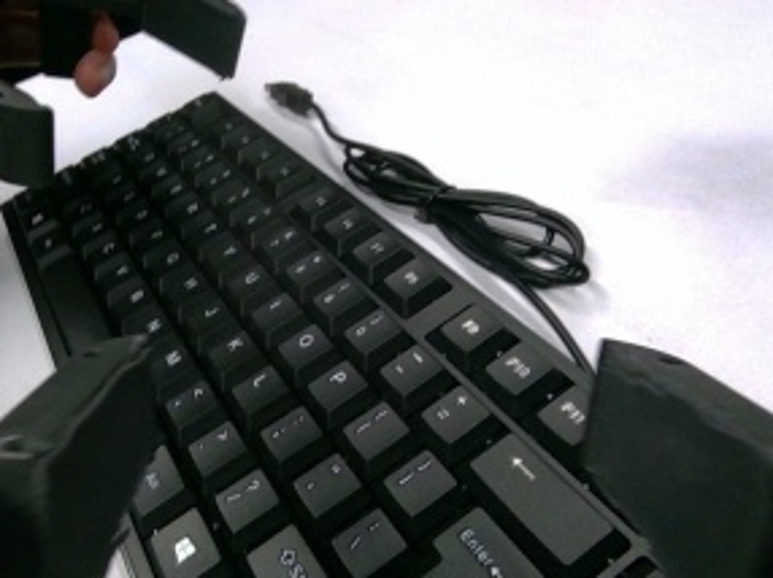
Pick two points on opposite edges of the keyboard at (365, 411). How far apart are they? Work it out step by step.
True span ≈ 12.3 cm
Edges: (130, 519), (533, 335)
Span in the image = sqrt((533 - 130)^2 + (519 - 335)^2) = 443 px
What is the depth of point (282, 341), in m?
0.186
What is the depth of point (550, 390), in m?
0.153
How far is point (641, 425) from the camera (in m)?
0.081
